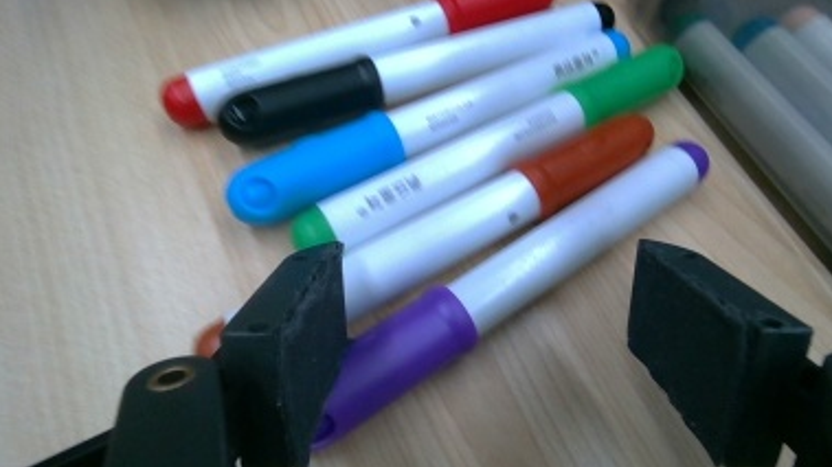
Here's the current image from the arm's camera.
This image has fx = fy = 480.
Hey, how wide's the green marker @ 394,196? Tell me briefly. About 0.5 in across.
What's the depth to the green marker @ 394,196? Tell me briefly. Looks like 4.8 in.
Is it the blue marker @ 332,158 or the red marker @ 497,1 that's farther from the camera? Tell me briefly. Farther: the red marker
